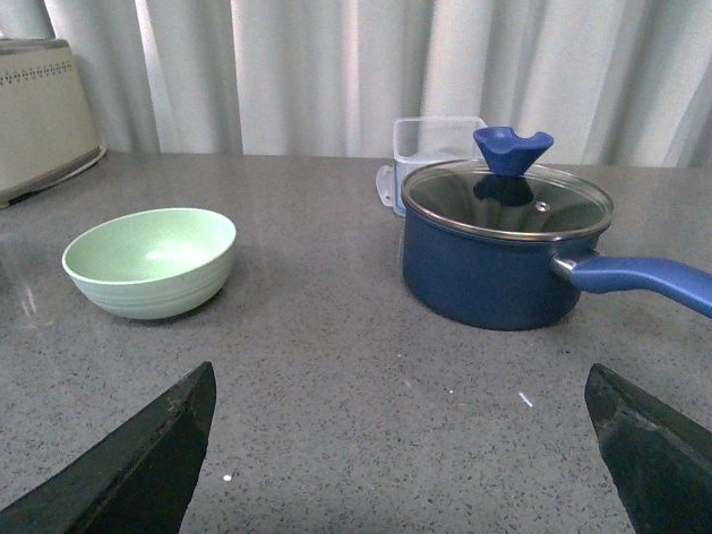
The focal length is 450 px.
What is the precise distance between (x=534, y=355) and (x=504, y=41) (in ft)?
1.793

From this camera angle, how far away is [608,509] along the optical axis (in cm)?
23.5

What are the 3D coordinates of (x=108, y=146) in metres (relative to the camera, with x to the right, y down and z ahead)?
(-0.451, -0.219, 0.815)

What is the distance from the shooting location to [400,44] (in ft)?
2.257

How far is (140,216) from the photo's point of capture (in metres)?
0.426

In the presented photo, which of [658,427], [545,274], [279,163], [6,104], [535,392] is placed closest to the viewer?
[658,427]

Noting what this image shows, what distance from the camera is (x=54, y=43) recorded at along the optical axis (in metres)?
0.670

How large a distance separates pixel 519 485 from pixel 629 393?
7.52 inches

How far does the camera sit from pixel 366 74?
2.332ft

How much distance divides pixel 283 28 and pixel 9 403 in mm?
619

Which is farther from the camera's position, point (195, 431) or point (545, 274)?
point (545, 274)

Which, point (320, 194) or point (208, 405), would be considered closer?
point (208, 405)

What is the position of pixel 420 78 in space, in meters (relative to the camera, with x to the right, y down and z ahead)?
(0.104, -0.305, 0.731)

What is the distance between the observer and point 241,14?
0.675m

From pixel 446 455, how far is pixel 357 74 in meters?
0.619

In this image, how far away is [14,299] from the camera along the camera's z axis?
1.329ft

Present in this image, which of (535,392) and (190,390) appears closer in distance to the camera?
(190,390)

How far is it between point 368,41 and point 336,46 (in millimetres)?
55

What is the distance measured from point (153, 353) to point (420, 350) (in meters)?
0.204

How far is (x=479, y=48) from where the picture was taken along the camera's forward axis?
66.9 centimetres

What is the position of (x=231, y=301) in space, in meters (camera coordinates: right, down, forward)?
(-0.111, 0.031, 0.402)

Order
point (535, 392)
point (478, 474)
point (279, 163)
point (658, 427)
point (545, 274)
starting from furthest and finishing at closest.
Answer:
1. point (279, 163)
2. point (545, 274)
3. point (535, 392)
4. point (478, 474)
5. point (658, 427)

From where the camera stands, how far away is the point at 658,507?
7.9 cm
